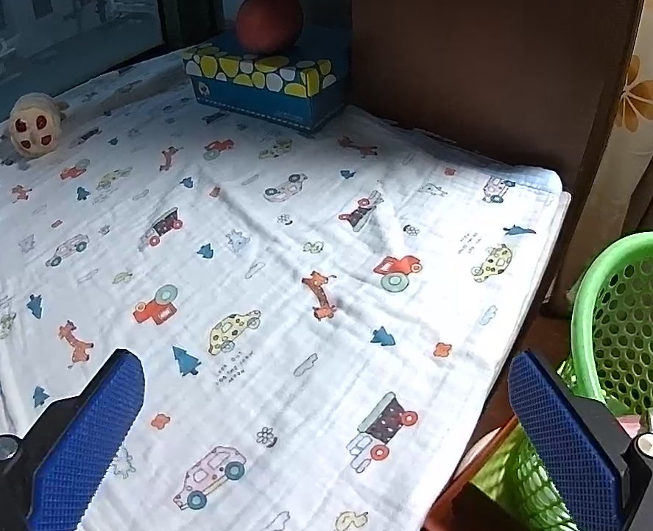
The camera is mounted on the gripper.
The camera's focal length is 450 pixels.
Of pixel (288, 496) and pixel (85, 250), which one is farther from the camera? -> pixel (85, 250)
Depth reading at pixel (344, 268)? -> ~15.0 inches
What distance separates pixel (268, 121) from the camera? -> ~22.2 inches
